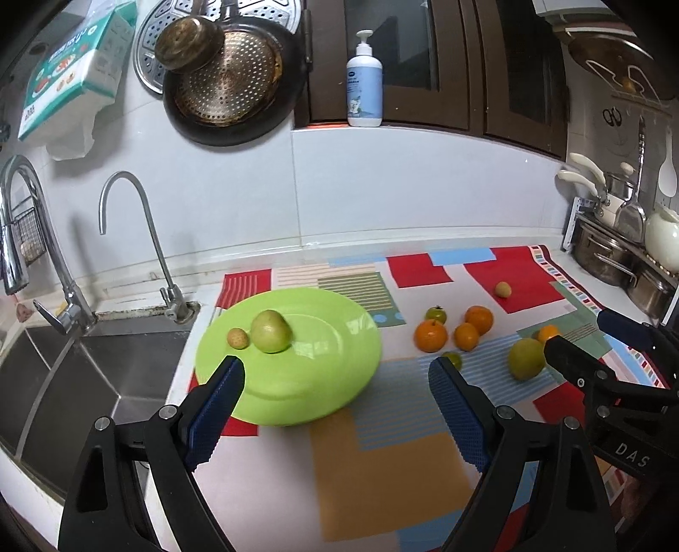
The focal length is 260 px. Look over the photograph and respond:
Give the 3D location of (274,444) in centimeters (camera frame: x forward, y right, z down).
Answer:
(20.6, -5.7, 14.5)

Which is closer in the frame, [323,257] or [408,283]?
[408,283]

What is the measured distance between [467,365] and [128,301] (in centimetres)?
61.7

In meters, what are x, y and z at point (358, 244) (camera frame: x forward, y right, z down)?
(0.472, 0.041, -0.081)

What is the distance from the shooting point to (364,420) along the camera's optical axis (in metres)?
0.228

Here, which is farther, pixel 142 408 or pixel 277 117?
pixel 277 117

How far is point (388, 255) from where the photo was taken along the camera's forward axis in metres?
0.484

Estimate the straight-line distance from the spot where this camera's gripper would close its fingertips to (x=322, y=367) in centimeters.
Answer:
16.1

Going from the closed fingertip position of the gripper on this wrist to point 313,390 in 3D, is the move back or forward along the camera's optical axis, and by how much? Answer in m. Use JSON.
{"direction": "forward", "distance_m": 0.121}

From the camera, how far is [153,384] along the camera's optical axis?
0.934 feet

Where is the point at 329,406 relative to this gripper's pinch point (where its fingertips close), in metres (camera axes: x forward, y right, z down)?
(0.095, -0.006, 0.076)

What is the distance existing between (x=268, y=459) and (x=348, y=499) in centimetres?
7.9

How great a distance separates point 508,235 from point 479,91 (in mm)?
346

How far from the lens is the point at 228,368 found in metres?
0.095

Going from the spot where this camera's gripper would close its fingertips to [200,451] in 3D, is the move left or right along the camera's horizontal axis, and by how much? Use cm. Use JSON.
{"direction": "left", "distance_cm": 4.2}

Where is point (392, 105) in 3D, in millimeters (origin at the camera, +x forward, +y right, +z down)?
(407, 108, -353)

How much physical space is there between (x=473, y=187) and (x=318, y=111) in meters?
0.336

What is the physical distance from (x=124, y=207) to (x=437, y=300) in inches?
23.27

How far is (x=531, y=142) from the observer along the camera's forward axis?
0.456 metres

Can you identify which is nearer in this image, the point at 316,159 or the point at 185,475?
the point at 185,475

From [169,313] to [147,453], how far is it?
373 millimetres

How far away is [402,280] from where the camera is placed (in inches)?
17.11

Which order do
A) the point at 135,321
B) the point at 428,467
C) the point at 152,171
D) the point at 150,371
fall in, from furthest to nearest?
the point at 135,321
the point at 152,171
the point at 150,371
the point at 428,467

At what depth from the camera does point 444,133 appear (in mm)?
390

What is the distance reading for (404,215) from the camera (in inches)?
18.35

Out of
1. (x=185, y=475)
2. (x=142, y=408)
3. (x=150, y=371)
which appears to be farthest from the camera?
(x=150, y=371)

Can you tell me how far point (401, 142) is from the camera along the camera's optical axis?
0.389 meters
